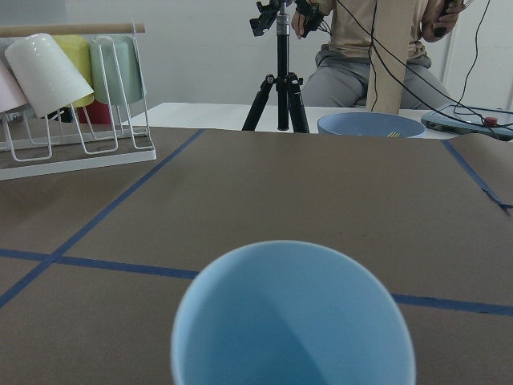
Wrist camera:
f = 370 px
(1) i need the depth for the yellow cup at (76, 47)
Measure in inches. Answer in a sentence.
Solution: The distance from the camera to the yellow cup at (76, 47) is 19.0 in.
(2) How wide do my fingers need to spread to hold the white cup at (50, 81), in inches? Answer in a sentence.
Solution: The white cup at (50, 81) is approximately 2.5 in in width.
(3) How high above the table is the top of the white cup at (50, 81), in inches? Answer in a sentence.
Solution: The top of the white cup at (50, 81) is 6.2 in above the table.
